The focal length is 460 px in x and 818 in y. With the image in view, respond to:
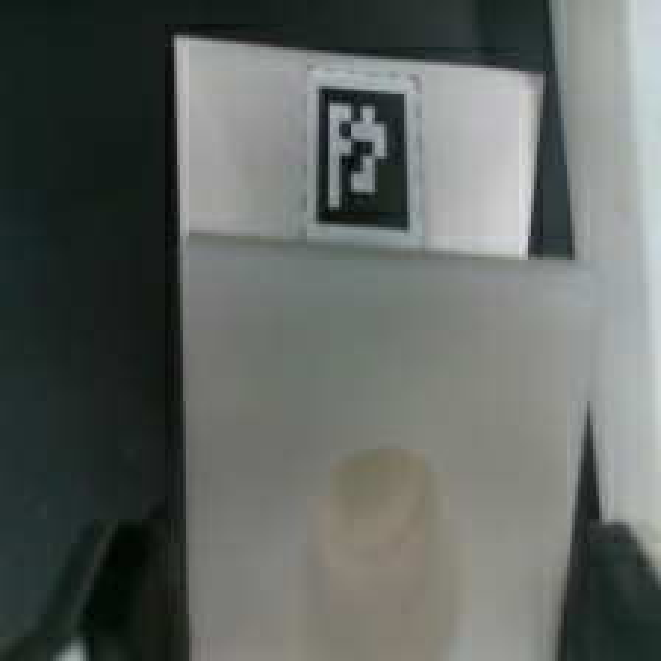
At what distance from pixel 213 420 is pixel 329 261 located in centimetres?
2.0

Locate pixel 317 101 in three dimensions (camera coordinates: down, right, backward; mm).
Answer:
(-29, -4, -109)

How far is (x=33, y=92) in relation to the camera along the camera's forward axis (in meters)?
0.116

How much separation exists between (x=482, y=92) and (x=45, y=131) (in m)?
0.108

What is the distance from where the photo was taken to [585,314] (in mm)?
62

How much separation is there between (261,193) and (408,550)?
57mm

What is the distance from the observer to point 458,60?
0.118 metres

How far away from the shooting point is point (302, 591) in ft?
0.229

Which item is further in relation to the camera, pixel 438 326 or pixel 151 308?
pixel 151 308

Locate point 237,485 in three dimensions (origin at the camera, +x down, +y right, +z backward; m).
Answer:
(0.012, -0.013, -0.064)

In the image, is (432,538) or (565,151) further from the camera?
(565,151)

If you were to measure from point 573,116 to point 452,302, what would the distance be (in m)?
0.073

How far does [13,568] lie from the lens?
0.448 feet

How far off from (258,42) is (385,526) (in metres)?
0.073

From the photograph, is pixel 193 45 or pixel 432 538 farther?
pixel 193 45

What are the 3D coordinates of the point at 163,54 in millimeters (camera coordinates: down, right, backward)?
(-38, -42, -116)

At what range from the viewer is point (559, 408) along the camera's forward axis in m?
0.063

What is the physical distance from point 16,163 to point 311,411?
10.1 centimetres

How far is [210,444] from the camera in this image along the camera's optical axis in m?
0.063

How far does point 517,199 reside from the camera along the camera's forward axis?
0.371ft

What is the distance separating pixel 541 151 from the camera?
4.65 inches
